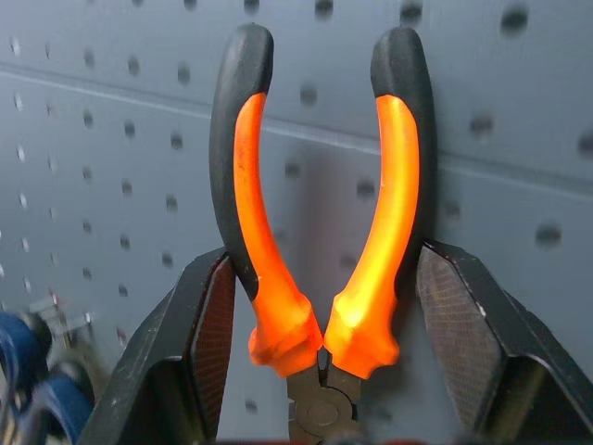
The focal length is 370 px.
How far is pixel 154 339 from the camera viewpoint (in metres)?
0.065

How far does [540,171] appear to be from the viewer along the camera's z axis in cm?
8.8

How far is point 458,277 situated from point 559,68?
0.055 meters

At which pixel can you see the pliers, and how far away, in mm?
(377, 255), 88 mm

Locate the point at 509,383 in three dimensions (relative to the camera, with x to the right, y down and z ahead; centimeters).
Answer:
(3.7, 2.8, 6.2)

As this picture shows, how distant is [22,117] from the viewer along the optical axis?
16.8 centimetres

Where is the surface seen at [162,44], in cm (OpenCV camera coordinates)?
(-4.5, -6.2, 12.5)

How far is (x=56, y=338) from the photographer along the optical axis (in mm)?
177

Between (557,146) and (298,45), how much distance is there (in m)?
0.073

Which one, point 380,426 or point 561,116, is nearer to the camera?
point 561,116

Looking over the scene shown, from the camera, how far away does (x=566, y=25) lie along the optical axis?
8.1cm

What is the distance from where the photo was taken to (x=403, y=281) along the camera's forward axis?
0.091 m

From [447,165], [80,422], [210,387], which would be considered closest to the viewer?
[210,387]

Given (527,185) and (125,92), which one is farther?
(125,92)

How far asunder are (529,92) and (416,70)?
2.9cm

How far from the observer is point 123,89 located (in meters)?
0.137

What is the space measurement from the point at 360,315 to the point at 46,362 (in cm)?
16.5

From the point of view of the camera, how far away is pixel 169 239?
0.459 ft
